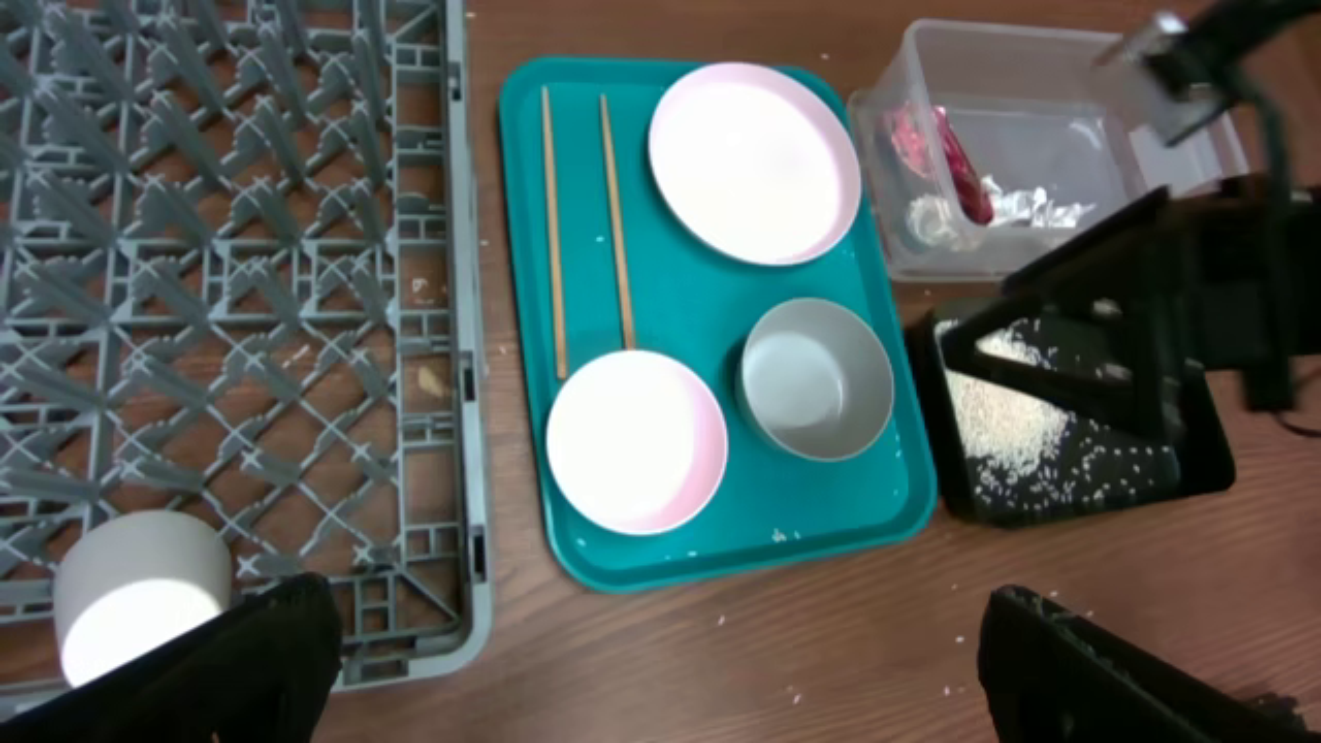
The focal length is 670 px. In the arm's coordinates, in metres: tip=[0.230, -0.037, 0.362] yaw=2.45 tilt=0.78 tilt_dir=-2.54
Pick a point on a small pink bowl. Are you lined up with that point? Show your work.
Small pink bowl: at (634, 430)
Where the gripper would land if lowered vertically: (510, 578)
Gap right in the image ≈ 0.077 m
Gap up in the image ≈ 0.100 m
Image right, in the arm's axes = (cos(yaw), sin(yaw)) = (cos(2.45), sin(2.45)) = (-0.770, 0.638)
Image up, in the arm's axes = (-sin(yaw), cos(yaw)) = (-0.638, -0.770)
Move = gap right × image right + gap up × image up = 0.077 × (-0.770, 0.638) + 0.100 × (-0.638, -0.770) = (-0.123, -0.028) m
New position = tip + move = (0.230, -0.037) + (-0.123, -0.028) = (0.107, -0.065) m
Distance to move = √((-0.123)² + (-0.028)²) = 0.126 m
Lined up (within 0.02 m)? 0.126 ≥ 0.02, so no
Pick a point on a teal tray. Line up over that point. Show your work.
Teal tray: at (795, 508)
Where the gripper would land if lowered vertically: (510, 578)
Gap right in the image ≈ 0.205 m
Gap up in the image ≈ 0.052 m
Image right, in the arm's axes = (cos(yaw), sin(yaw)) = (cos(2.45), sin(2.45)) = (-0.770, 0.638)
Image up, in the arm's axes = (-sin(yaw), cos(yaw)) = (-0.638, -0.770)
Move = gap right × image right + gap up × image up = 0.205 × (-0.770, 0.638) + 0.052 × (-0.638, -0.770) = (-0.191, 0.091) m
New position = tip + move = (0.230, -0.037) + (-0.191, 0.091) = (0.039, 0.054) m
Distance to move = √((-0.191)² + 0.091²) = 0.212 m
Lined up before moving (within 0.02 m)? 0.212 ≥ 0.02, so no
